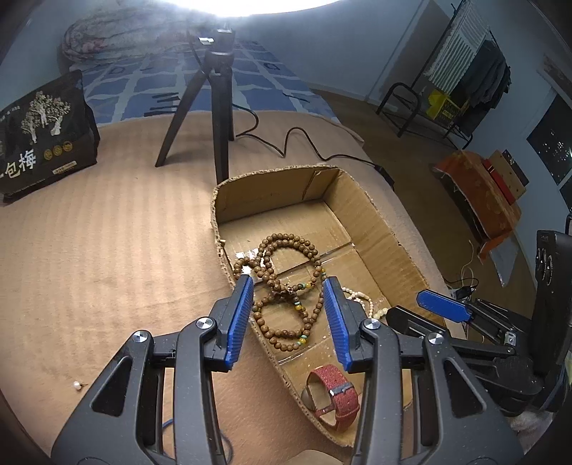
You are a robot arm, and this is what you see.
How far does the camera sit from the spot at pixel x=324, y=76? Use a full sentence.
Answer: The distance from the camera to the spot at pixel x=324, y=76 is 1.43 metres.
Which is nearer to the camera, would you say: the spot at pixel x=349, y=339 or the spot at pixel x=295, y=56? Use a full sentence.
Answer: Between the spot at pixel x=295, y=56 and the spot at pixel x=349, y=339, the nearer to the camera turns out to be the spot at pixel x=349, y=339.
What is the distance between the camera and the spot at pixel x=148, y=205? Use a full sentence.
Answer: The spot at pixel x=148, y=205 lies at roughly 0.23 metres from the camera.
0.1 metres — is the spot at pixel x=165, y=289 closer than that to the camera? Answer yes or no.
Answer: no
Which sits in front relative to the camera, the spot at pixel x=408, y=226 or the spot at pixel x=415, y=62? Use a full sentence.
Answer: Of the spot at pixel x=408, y=226 and the spot at pixel x=415, y=62, nearest the camera position is the spot at pixel x=408, y=226.
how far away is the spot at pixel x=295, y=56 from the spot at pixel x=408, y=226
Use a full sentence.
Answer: distance from the spot at pixel x=408, y=226 to the spot at pixel x=295, y=56 is roughly 1.50 metres
